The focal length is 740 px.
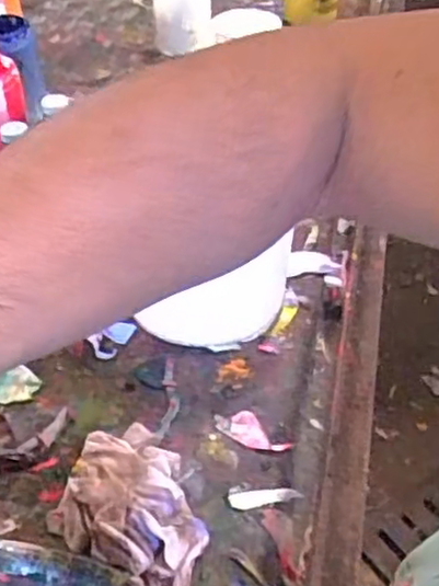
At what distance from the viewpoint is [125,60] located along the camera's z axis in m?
1.34

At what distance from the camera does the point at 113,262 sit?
0.917 feet

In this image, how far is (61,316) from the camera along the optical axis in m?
0.27

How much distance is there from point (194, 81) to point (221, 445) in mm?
429

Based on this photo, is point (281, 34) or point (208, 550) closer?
point (281, 34)

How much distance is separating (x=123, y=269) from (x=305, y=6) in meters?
1.24

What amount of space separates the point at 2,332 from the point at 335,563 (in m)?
0.42

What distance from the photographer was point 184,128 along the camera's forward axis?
0.943ft

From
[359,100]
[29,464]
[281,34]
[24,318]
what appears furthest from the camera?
[29,464]

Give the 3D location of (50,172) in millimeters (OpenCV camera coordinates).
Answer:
(-61, -43, 268)

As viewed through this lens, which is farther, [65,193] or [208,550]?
[208,550]

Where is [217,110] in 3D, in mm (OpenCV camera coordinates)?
(-1, -71, 293)

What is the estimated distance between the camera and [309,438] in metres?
0.78

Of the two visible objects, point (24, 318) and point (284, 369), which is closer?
point (24, 318)

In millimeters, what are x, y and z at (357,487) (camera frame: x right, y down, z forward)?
(119, 171, 647)

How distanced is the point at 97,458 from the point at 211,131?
0.38 meters

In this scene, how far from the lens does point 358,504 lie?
63.7 centimetres

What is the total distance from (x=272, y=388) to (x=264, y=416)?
4.4 centimetres

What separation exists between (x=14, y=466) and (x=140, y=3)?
114.5cm

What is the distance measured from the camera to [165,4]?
129.3 centimetres

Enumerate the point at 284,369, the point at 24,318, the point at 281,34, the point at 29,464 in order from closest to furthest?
the point at 24,318 → the point at 281,34 → the point at 29,464 → the point at 284,369

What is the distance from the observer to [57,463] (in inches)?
25.63

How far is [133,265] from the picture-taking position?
0.29 m
